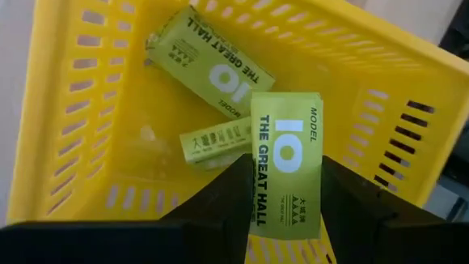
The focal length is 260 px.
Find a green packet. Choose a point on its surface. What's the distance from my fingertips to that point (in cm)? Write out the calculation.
Where the fingertips would meet: at (285, 166), depth ~ 11.0 cm
Green packet: at (286, 112), depth ~ 9.6 cm
Ahead = object depth - fingertip depth = 9.6 - 11.0 = -1.4 cm
Right of the fingertips ~ -0.1 cm
Down from the fingertips ~ -2.2 cm
Straight-line distance = sqrt(ahead**2 + right**2 + down**2) = sqrt((-1.4)**2 + (-0.1)**2 + (-2.2)**2) = 2.6 cm
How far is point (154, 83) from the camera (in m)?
0.122
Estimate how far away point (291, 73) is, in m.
0.140
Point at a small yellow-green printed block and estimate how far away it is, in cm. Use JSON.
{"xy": [214, 145], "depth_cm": 11.8}
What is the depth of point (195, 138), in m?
0.118
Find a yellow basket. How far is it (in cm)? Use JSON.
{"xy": [101, 170], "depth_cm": 11.7}
